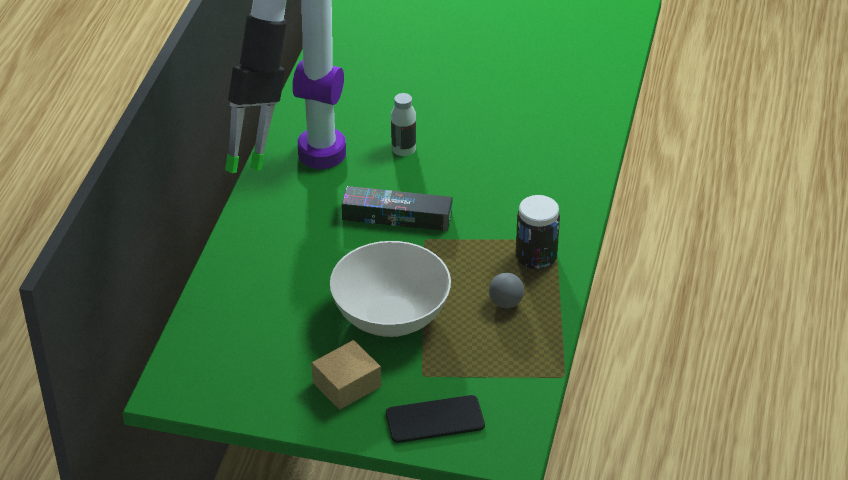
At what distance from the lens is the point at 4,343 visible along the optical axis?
153.19 inches

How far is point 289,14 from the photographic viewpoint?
3604 mm

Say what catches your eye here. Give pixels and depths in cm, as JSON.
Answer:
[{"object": "jar", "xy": [537, 232], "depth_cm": 283.2}, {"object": "phone", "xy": [435, 418], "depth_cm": 264.2}]

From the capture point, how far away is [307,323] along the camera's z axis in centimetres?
280.2

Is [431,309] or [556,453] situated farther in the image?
[556,453]

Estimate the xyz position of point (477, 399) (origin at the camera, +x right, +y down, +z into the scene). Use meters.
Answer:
(0.081, 0.242, 2.671)

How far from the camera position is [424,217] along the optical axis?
295.0 centimetres

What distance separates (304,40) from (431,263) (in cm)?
44.1

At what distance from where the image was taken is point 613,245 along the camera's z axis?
4.12 m

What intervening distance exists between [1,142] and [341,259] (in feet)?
6.14

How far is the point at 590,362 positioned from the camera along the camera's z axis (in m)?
3.85

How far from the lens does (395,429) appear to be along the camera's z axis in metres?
2.62

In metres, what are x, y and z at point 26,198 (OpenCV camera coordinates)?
(-0.959, -0.100, 4.252)

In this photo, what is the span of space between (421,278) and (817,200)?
1701mm

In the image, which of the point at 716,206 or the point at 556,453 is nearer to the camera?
the point at 556,453

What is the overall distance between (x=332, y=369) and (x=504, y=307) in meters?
0.32

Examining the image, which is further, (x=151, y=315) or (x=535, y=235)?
(x=151, y=315)

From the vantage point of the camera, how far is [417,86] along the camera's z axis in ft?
10.69
